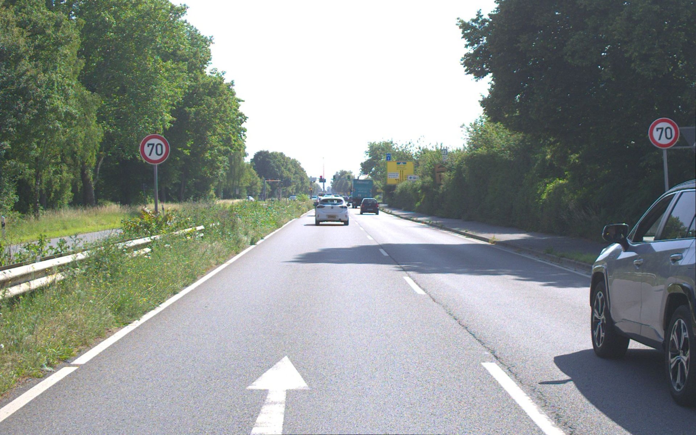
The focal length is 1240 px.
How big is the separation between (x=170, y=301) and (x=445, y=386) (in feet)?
23.4

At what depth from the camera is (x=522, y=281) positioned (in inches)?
891

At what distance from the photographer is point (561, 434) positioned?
803cm

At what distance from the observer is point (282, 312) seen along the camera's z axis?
1634 centimetres

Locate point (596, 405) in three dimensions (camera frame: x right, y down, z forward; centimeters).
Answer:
(184, 140, 912)

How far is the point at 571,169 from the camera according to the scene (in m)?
51.0

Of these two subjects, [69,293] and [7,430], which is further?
[69,293]

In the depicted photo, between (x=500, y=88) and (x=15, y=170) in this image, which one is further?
(x=15, y=170)

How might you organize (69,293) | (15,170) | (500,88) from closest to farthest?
(69,293)
(500,88)
(15,170)

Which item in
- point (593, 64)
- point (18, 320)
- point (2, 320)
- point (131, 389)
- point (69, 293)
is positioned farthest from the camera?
point (593, 64)

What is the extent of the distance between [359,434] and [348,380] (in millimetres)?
2283

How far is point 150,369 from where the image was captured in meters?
11.0

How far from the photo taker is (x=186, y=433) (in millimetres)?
8138

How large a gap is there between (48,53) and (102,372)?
179 ft

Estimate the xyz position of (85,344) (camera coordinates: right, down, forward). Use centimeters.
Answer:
(-248, 125, 1184)

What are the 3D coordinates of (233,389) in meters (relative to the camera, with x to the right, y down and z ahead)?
(-0.90, 1.40, 9.96)

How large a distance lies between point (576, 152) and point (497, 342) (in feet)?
105

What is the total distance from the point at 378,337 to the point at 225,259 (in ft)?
42.2

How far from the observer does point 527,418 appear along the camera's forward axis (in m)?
8.65

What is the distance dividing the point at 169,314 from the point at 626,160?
25796 millimetres

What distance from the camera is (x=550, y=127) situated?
3988 centimetres

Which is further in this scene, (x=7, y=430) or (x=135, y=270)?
(x=135, y=270)

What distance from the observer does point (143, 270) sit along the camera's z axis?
56.0 ft
